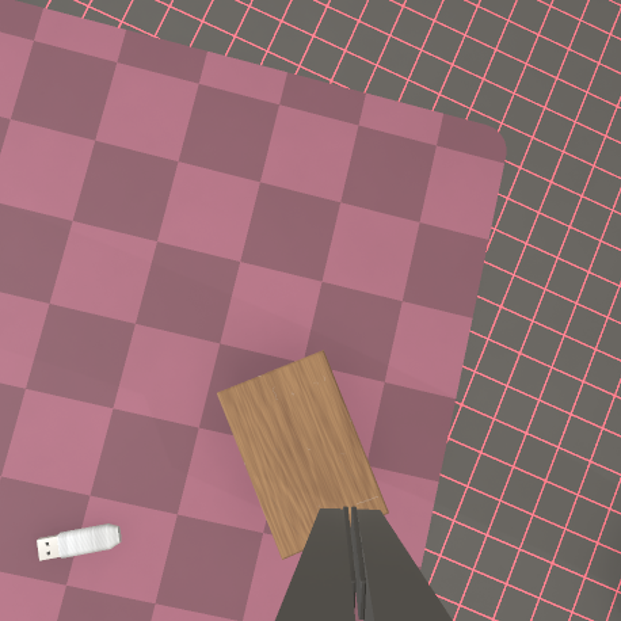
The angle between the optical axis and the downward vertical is 7°.
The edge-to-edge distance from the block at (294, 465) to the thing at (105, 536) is 89mm.
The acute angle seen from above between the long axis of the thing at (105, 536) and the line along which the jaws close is 11°.
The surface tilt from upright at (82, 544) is 88°.
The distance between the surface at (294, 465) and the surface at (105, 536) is 141mm.
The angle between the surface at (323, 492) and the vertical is 90°.
